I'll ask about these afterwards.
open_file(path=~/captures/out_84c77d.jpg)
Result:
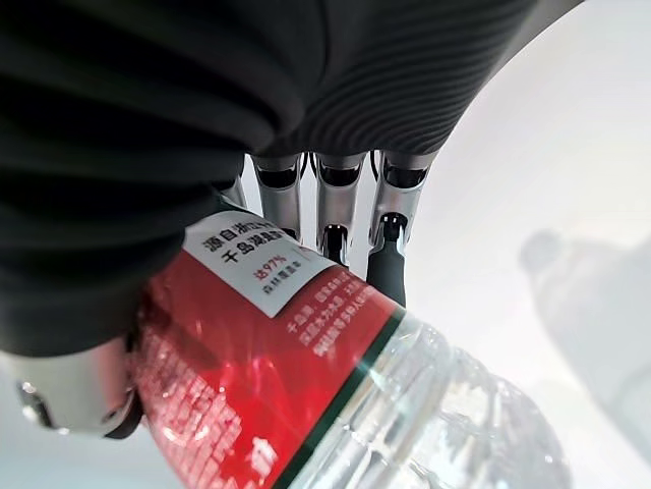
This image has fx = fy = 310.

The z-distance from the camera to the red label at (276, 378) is 2.4 inches.
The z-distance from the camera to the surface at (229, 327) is 2.5 inches.
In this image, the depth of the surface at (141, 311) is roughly 2.7 inches.
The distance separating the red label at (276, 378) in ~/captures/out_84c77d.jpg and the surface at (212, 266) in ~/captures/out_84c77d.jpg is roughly 1.2 inches.
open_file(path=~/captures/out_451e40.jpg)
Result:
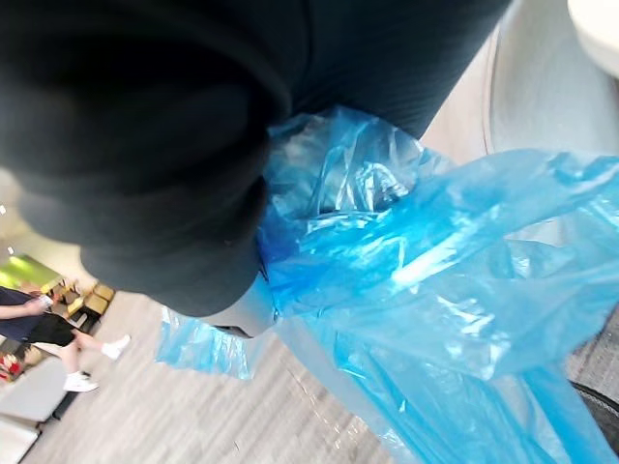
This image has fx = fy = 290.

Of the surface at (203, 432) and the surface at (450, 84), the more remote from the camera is the surface at (203, 432).
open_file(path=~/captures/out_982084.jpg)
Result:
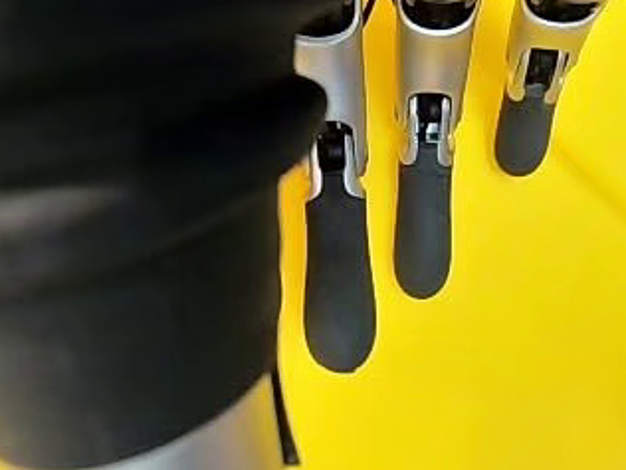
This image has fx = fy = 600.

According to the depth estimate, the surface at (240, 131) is 2.4 inches from the camera.
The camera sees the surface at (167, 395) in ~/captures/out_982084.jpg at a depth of 2.7 inches.
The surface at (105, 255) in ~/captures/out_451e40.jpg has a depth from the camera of 2.4 inches.
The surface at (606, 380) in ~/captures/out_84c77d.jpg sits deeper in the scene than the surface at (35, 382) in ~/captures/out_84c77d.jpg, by 4.0 inches.
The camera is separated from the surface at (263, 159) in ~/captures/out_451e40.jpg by 2.5 inches.
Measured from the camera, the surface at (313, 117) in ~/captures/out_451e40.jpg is 2.8 inches away.
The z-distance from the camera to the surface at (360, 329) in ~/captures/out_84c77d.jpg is 2.5 inches.
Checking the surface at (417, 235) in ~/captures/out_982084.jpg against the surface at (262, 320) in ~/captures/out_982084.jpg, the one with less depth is the surface at (262, 320) in ~/captures/out_982084.jpg.
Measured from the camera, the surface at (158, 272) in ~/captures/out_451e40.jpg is 2.7 inches away.
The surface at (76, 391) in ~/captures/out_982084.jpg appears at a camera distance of 2.6 inches.
